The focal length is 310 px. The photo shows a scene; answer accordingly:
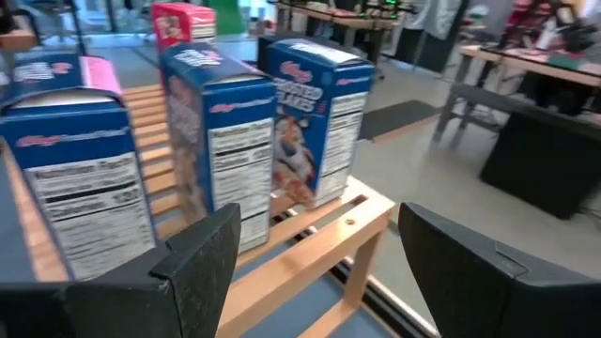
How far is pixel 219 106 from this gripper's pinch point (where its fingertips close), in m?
0.076

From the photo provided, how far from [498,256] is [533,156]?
2.342 meters

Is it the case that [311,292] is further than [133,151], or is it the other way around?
[311,292]

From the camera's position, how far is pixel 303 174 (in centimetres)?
25.0

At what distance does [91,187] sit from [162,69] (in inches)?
3.59

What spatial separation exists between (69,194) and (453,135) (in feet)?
10.539

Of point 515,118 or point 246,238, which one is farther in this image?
point 515,118

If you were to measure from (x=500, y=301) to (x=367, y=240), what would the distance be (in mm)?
219

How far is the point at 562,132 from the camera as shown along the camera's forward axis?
175.5cm

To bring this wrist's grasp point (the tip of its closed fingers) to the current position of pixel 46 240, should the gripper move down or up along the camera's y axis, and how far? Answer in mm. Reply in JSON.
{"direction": "down", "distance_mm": 33}

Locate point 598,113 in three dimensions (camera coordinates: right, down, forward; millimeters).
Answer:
(1858, -326, 1870)

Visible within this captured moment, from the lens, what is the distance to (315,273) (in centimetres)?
22.8

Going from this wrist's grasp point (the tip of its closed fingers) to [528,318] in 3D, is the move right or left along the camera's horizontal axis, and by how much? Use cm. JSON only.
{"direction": "right", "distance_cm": 3.1}

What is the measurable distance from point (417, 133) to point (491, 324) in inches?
118.47

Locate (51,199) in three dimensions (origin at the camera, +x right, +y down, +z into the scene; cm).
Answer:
(-9.8, 1.3, 11.9)

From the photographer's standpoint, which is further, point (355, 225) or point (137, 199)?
point (355, 225)

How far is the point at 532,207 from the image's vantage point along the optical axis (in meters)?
2.006

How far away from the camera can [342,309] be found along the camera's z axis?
35.9 cm

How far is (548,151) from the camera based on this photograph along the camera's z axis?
72.29 inches

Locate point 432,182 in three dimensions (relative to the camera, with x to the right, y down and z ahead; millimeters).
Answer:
(953, 118, 2165)

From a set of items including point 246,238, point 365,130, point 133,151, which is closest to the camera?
point 133,151

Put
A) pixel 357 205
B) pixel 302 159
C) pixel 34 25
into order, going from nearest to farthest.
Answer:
pixel 302 159
pixel 357 205
pixel 34 25

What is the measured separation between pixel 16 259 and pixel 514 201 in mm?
2484

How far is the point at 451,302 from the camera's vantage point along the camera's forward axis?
7.7 centimetres

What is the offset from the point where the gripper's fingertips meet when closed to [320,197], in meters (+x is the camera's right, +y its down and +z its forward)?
(0.008, 0.008, 0.147)

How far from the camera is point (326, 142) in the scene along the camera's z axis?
8.86 inches

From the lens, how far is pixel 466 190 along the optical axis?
83.51 inches
